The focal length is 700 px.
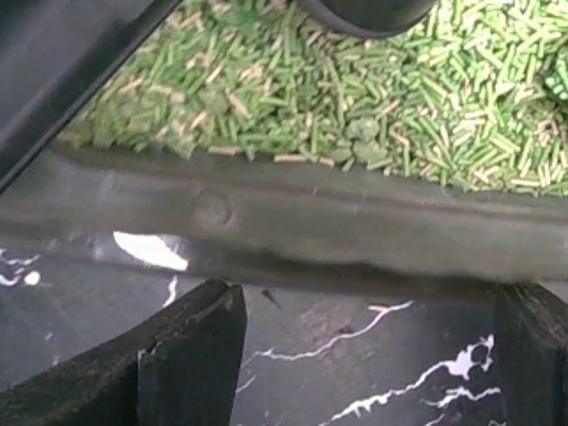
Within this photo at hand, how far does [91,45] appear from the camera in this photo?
0.124 metres

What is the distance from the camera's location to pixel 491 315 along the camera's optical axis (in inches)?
8.83

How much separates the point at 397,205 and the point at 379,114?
0.028 m

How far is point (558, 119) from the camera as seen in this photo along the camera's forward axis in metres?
0.179

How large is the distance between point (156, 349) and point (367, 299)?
12.6cm

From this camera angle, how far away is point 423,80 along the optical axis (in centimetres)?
17.7

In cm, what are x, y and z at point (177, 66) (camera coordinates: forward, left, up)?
(18.1, 2.6, 3.7)

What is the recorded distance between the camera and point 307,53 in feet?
0.595

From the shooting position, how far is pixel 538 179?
0.184 metres

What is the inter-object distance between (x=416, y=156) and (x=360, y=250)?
3.5cm

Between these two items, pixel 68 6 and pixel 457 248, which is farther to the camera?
pixel 457 248

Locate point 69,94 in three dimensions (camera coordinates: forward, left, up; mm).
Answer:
(123, 36, 20)

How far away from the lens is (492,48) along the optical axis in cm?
17.3

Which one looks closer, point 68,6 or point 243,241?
point 68,6

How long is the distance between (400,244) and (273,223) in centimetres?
3.1

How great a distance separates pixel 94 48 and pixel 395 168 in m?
0.092

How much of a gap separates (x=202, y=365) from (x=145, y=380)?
0.076 feet

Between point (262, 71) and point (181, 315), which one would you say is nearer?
point (181, 315)

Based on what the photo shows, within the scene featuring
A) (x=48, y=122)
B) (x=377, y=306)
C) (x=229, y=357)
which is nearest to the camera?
(x=48, y=122)

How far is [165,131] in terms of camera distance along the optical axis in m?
0.186

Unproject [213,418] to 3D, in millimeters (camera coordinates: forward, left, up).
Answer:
(132, 13, -38)

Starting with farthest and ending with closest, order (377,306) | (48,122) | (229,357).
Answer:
(377,306) > (229,357) > (48,122)

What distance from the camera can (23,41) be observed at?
12.2cm
